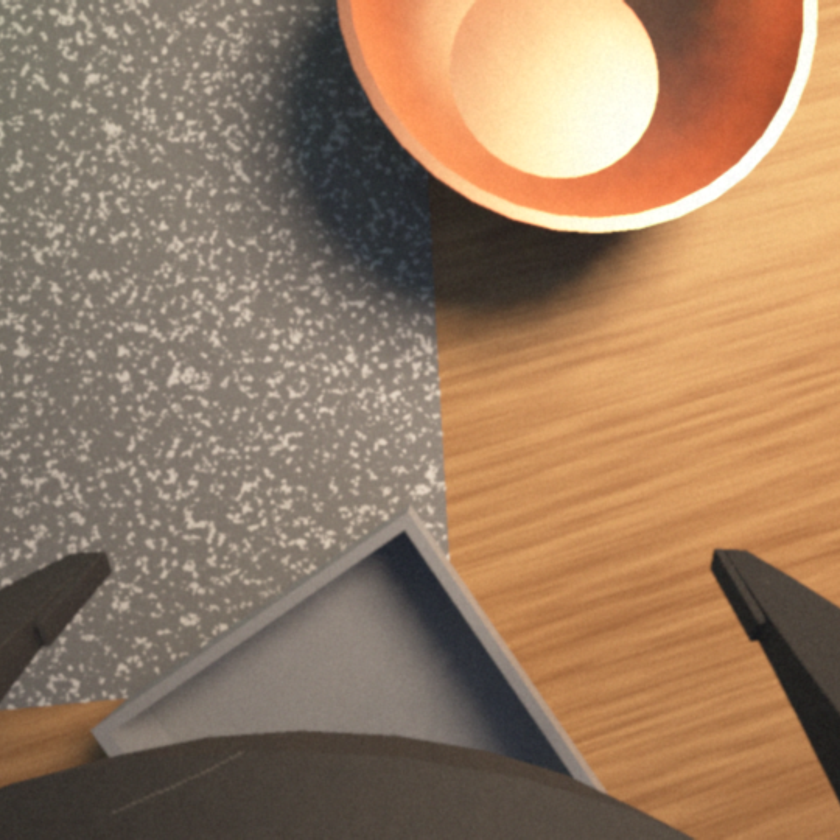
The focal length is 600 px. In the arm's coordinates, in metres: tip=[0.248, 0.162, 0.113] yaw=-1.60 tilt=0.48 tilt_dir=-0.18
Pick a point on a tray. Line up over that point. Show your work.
Tray: pixel (358, 665)
Where the gripper would land: (417, 513)
Error right in the picture: about -0.016 m
Error up in the picture: about -0.038 m
Picture right, in the arm's axes = (cos(yaw), sin(yaw)) = (cos(-1.60), sin(-1.60)) = (-0.029, -1.000)
Picture up, in the arm's axes = (-sin(yaw), cos(yaw)) = (1.000, -0.029)
Move = error right * picture right + error up * picture up = -0.016 * (-0.029, -1.000) + (-0.038) * (1.000, -0.029) = (-0.038, 0.017) m
Target = tip + move = (0.248, 0.162) + (-0.038, 0.017) = (0.210, 0.179) m
Length of the move = sqrt((-0.038)^2 + 0.017^2) = 0.042 m
Lined up before the move (within 0.02 m)? 0.042 >= 0.02, so no
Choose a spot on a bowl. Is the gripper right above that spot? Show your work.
Bowl: pixel (584, 98)
Where the gripper would land: (417, 513)
Error right in the picture: about 0.047 m
Error up in the picture: about 0.115 m
Picture right, in the arm's axes = (cos(yaw), sin(yaw)) = (cos(-1.60), sin(-1.60)) = (-0.029, -1.000)
Picture up, in the arm's axes = (-sin(yaw), cos(yaw)) = (1.000, -0.029)
Move = error right * picture right + error up * picture up = 0.047 * (-0.029, -1.000) + 0.115 * (1.000, -0.029) = (0.114, -0.050) m
Target = tip + move = (0.248, 0.162) + (0.114, -0.050) = (0.362, 0.112) m
Length of the move = sqrt(0.114^2 + (-0.050)^2) = 0.124 m
Lined up (within 0.02 m)? 0.124 >= 0.02, so no
